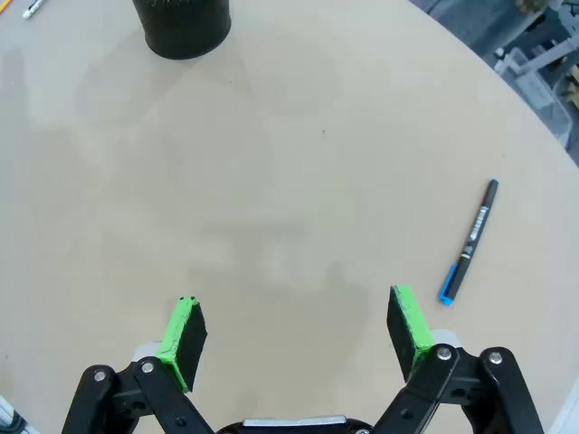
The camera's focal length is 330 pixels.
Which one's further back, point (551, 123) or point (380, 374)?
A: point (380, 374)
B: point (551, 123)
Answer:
B
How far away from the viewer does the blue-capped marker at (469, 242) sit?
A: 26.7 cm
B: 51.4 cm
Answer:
A
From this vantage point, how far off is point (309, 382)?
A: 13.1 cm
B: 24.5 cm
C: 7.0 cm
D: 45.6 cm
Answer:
B
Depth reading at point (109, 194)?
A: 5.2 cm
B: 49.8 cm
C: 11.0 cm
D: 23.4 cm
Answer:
D
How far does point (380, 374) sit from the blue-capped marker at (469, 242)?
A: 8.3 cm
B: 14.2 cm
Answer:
B
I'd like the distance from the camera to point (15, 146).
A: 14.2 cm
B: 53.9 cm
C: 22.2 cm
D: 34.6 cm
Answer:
C
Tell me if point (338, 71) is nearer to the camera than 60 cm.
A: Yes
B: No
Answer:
A
